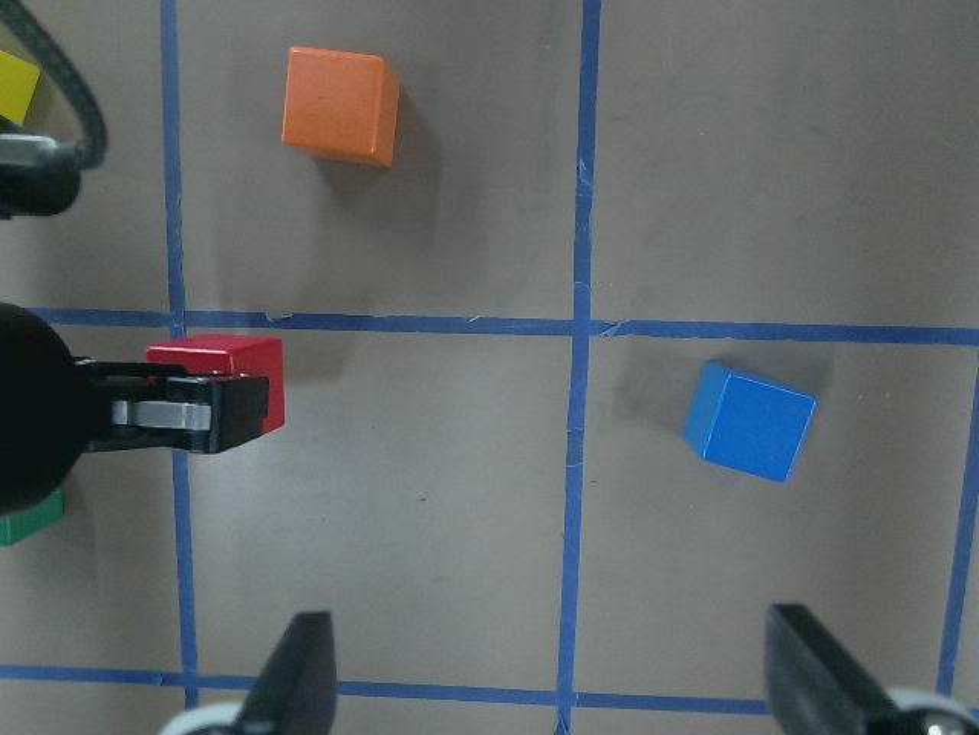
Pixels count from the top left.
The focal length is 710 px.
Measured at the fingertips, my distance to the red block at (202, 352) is 25.3cm.
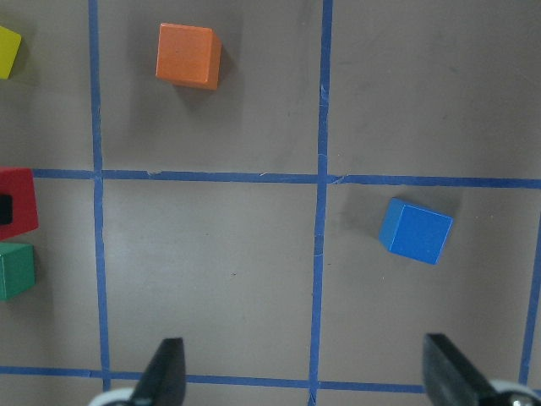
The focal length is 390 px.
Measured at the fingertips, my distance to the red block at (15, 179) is 25.9cm.
